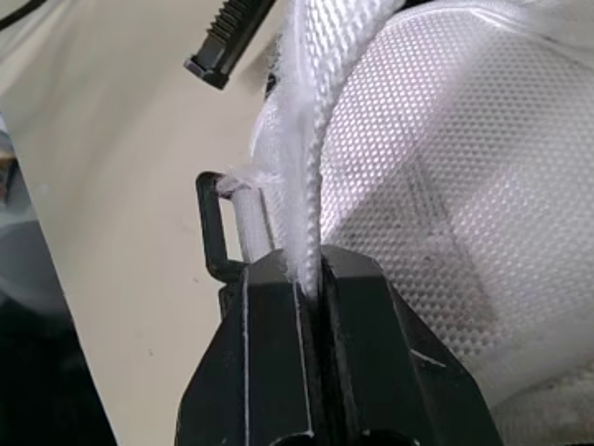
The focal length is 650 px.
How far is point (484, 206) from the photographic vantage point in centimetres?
10.4

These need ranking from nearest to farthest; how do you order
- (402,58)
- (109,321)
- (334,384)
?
(334,384) → (402,58) → (109,321)

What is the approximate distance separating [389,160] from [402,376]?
0.061 m

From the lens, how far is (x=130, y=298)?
0.751 ft

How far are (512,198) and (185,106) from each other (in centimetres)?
16.7

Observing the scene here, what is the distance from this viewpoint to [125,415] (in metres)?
0.214

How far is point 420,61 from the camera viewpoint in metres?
0.131

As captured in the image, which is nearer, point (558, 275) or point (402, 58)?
point (558, 275)

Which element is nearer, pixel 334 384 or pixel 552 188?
pixel 334 384

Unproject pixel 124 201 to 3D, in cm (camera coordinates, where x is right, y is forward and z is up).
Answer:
(-6.7, 24.7, 0.8)

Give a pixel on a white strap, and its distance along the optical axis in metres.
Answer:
(369, 5), 0.068 metres

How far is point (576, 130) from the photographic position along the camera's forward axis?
103 millimetres

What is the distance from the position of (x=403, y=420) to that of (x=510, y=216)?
0.160 feet

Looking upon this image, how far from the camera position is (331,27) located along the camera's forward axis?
70mm

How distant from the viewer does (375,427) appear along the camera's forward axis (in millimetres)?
62

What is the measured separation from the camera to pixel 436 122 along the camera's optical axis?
0.120 m

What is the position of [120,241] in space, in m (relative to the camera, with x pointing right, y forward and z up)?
(-0.067, 0.241, -0.007)

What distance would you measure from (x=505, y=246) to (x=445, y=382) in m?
0.037
